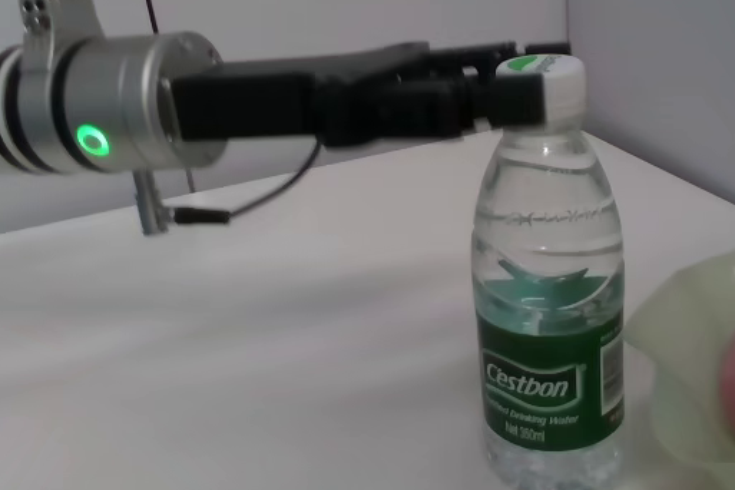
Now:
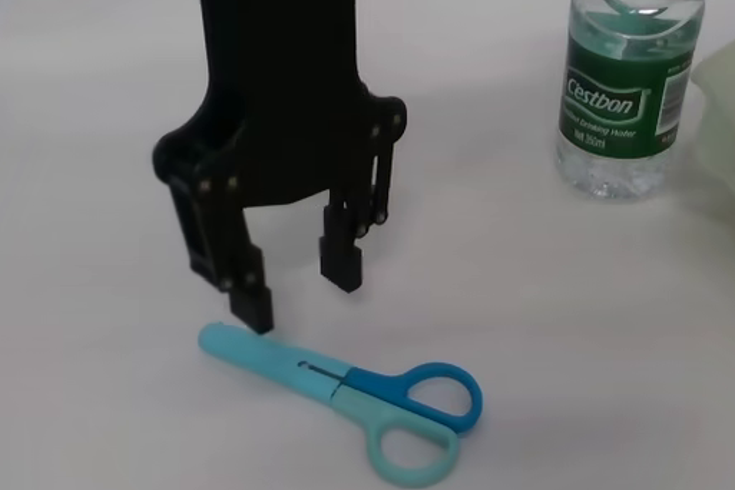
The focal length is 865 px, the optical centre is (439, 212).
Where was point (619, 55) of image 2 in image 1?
[541, 331]
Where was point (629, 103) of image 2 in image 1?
[564, 384]
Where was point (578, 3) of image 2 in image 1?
[480, 278]
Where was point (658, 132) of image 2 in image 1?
[604, 411]
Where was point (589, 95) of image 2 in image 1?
[515, 381]
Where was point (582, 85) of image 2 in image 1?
[504, 370]
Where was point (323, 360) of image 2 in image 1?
out of view
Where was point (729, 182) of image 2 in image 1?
[706, 467]
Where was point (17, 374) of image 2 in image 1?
out of view
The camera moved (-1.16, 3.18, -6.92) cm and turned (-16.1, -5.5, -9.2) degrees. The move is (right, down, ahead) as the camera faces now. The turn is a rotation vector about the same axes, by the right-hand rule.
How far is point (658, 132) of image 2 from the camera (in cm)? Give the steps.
Same point in image 1: (604, 411)
Lens distortion: small
Corrected for the turn = (604, 411) rotated by (16.1, 5.5, 9.2) degrees = (671, 197)
Parallax in y = 197 - 132 = 65 px
Pixels from centre = 197 - 212 = -15 px
Depth = (focal length * move down - pixels from centre * move ahead) / parallax = (865 * 3.18 - (-15) * (-6.92)) / 65 = (2750.7 - 103.8) / 65 = 2646.9 / 65 = 40.7 cm
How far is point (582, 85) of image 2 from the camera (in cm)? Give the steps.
Same point in image 1: (504, 370)
Lens distortion: small
Corrected for the turn = (504, 370) rotated by (16.1, 5.5, 9.2) degrees = (581, 141)
Parallax in y = 141 - 85 = 56 px
Pixels from centre = 141 - 212 = -71 px
Depth = (focal length * move down - pixels from centre * move ahead) / parallax = (865 * 3.18 - (-71) * (-6.92)) / 56 = (2750.7 - 491.32) / 56 = 2259.38 / 56 = 40.3 cm
